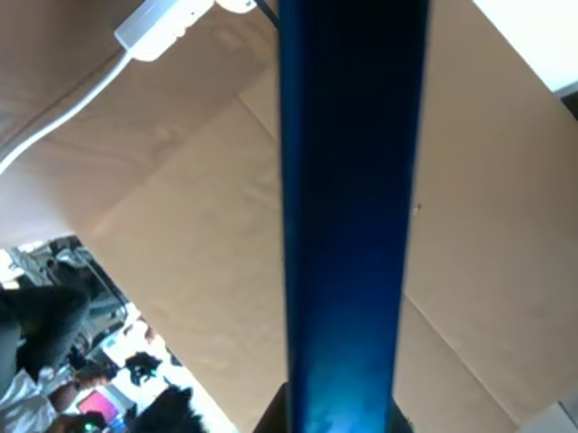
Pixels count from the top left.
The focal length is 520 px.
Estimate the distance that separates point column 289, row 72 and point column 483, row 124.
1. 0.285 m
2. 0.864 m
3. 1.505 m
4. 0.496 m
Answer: 2.
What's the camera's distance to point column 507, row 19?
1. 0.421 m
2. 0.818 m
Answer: 2.
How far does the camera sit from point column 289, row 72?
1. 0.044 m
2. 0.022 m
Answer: 1.
